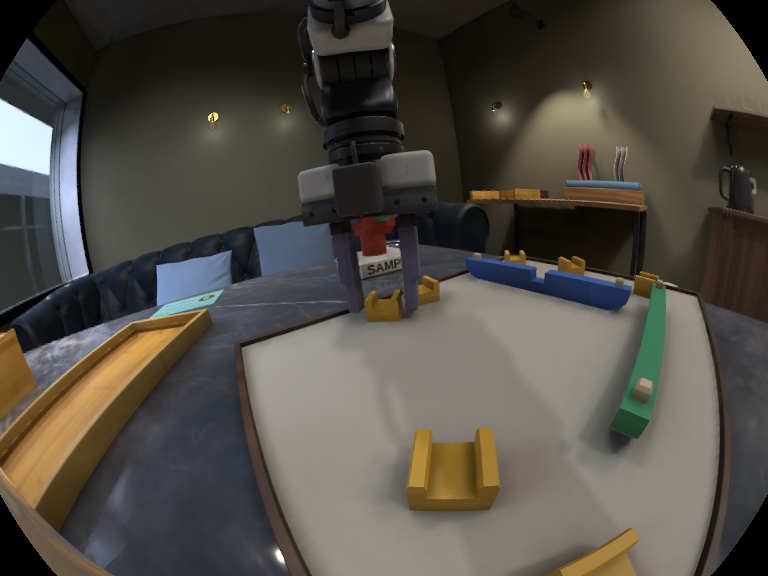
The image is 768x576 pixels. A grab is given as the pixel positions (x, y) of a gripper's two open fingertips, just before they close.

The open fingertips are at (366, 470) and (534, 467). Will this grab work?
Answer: Yes

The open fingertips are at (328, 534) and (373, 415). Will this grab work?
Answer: No

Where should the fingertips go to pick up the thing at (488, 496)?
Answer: [[383, 475], [518, 473]]

